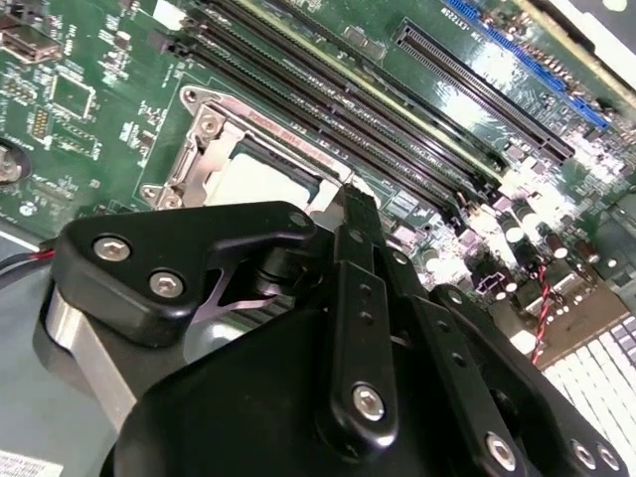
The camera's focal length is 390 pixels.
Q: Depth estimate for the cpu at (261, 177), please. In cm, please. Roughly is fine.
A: Its depth is about 18 cm.
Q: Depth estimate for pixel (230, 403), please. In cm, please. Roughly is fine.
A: Its depth is about 6 cm.
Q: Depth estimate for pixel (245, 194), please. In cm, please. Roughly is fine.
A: Its depth is about 18 cm.
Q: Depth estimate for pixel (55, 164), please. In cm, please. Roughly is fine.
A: Its depth is about 19 cm.
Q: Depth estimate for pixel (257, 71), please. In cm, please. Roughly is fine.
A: Its depth is about 16 cm.
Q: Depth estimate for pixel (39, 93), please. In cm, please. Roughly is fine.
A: Its depth is about 17 cm.
